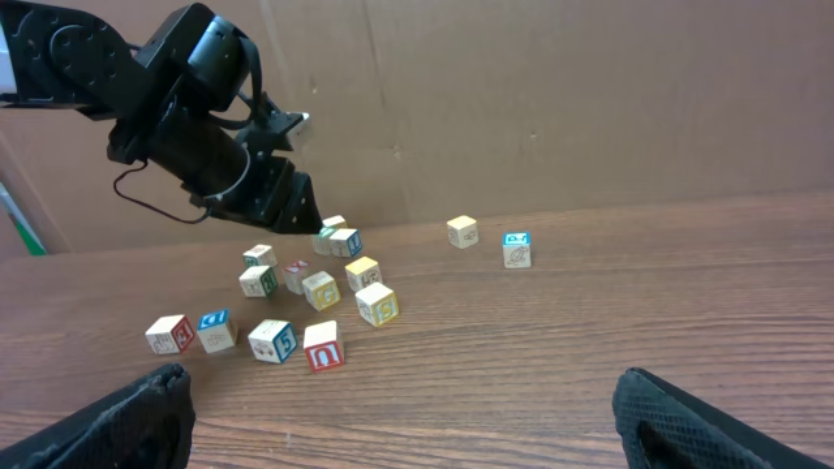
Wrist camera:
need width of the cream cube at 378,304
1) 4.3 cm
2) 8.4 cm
1
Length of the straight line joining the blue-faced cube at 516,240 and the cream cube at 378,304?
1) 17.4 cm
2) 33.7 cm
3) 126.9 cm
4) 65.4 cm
1
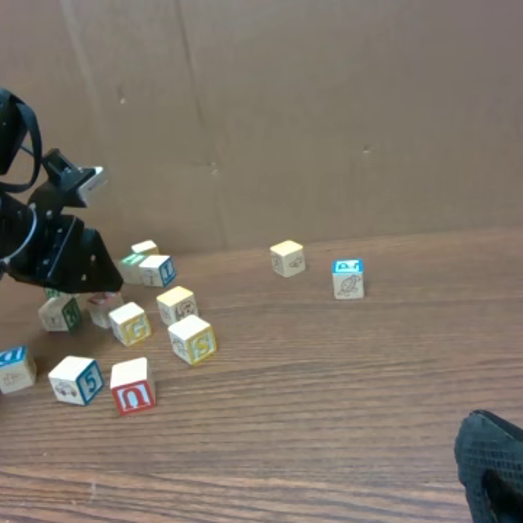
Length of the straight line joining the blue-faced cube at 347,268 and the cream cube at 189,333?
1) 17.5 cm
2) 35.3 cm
1
